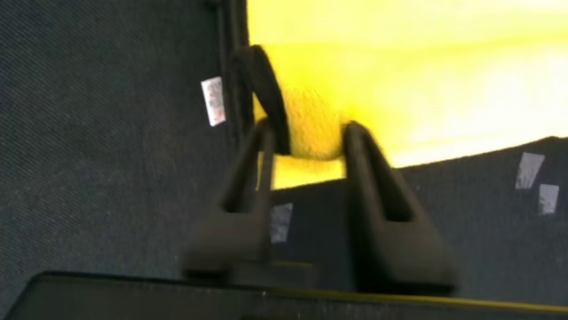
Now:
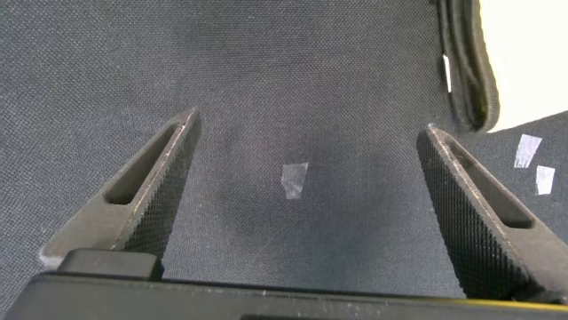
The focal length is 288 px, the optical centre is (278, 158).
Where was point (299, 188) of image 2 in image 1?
[284, 230]
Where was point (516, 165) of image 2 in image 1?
[517, 186]
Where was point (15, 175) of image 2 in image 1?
out of view
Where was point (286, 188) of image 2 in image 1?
[270, 232]
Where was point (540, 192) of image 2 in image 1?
[543, 211]
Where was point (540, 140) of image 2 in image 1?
[542, 157]
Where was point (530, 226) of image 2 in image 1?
on the gripper
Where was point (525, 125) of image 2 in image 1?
[527, 143]
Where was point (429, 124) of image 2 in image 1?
hidden
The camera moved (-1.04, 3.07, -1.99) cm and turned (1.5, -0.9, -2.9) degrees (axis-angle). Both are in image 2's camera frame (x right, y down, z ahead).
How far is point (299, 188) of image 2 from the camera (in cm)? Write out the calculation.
Match in image 1: (284, 230)
Lens distortion: small
With the camera's turn undone = (284, 230) rotated by (-1.5, 0.9, 2.9) degrees = (285, 238)
Parallax in y = 238 - 188 = 50 px
Pixels from centre = 238 - 158 = 80 px
Depth = (focal length * move down - pixels from centre * move ahead) / parallax = (288 * 3.07 - 80 * (-1.99)) / 50 = (884.16 - (-159.2)) / 50 = 1043.36 / 50 = 20.9 cm
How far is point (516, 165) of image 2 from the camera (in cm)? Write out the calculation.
Match in image 1: (517, 186)
Lens distortion: small
With the camera's turn undone = (517, 186) rotated by (-1.5, 0.9, 2.9) degrees = (524, 206)
Parallax in y = 206 - 165 = 41 px
Pixels from centre = 206 - 158 = 48 px
Depth = (focal length * move down - pixels from centre * move ahead) / parallax = (288 * 3.07 - 48 * (-1.99)) / 41 = (884.16 - (-95.52)) / 41 = 979.68 / 41 = 23.9 cm
